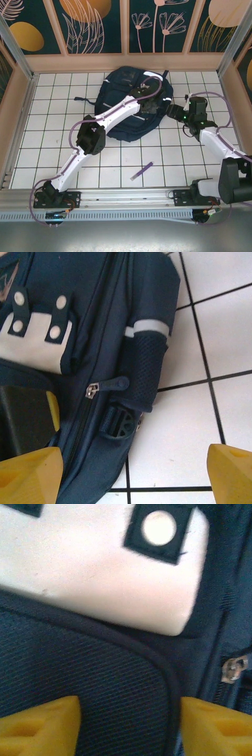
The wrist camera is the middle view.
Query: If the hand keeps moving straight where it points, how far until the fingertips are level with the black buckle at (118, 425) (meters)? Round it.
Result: ~0.08 m.
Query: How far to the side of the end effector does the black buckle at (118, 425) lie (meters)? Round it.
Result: 0.01 m left.
